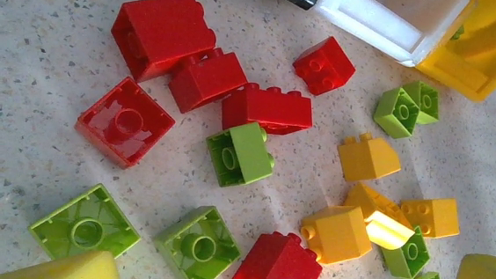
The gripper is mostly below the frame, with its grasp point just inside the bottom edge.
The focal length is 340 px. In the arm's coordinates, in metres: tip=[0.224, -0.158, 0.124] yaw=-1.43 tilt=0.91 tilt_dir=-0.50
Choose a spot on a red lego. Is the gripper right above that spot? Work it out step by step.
Red lego: at (277, 275)
Spot straight below the gripper: (168, 247)
Offset right in the picture ≈ 0.057 m
Offset up in the picture ≈ -0.016 m
Picture right, in the arm's axes = (cos(yaw), sin(yaw)) = (cos(-1.43), sin(-1.43)) = (0.140, -0.990)
Picture up, in the arm's axes = (-sin(yaw), cos(yaw)) = (0.990, 0.140)
Move = offset right × picture right + offset up × picture up = 0.057 × (0.140, -0.990) + (-0.016) × (0.990, 0.140) = (-0.008, -0.059) m
Goal = tip + move = (0.224, -0.158) + (-0.008, -0.059) = (0.216, -0.217) m
Length of the move = √((-0.008)² + (-0.059)²) = 0.060 m
Lined up (within 0.02 m)? 0.060 ≥ 0.02, so no
